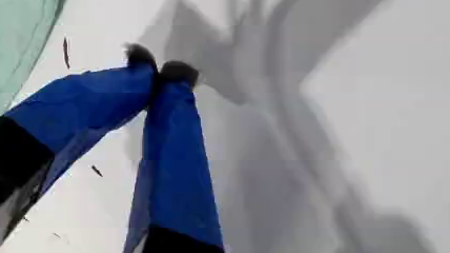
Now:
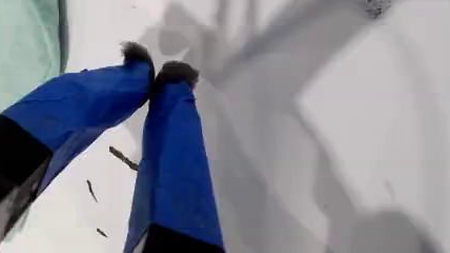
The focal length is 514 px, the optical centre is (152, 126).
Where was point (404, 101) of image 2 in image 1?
out of view
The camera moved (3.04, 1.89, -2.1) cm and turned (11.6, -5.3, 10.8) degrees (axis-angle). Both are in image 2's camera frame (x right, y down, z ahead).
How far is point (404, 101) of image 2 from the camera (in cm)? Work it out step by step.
Match in image 1: out of view, so can't triangulate
Estimated depth ≈ 13.0 cm
